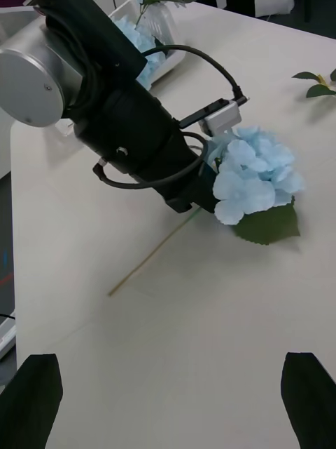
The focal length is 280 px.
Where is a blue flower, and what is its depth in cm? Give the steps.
Position in the image: (251, 170)
Endpoints: (214, 184), (291, 154)
Apparent size = sqrt((291 - 214)^2 + (184 - 154)^2) = 83 px
Real size: about 9.2 cm
Depth = focal length * real size / apparent size = 280 * 9.2 / 83 = 31.0 cm
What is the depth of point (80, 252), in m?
0.479
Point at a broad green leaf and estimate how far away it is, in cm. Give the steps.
Position in the image: (272, 225)
Endpoints: (238, 235), (296, 217)
Apparent size = sqrt((296 - 238)^2 + (235 - 217)^2) = 61 px
Real size: about 7.3 cm
Depth = focal length * real size / apparent size = 280 * 7.3 / 61 = 33.5 cm
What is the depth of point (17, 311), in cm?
47.3
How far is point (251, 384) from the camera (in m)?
0.272
